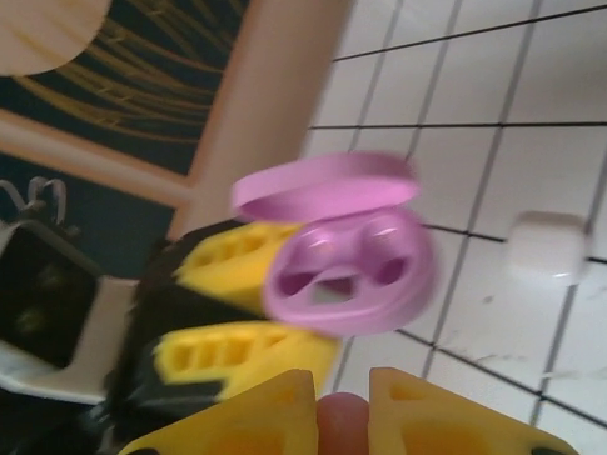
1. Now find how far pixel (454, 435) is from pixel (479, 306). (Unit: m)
approximately 0.342 m
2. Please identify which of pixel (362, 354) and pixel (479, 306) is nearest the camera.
pixel (479, 306)
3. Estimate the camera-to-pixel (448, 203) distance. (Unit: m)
approximately 0.443 m
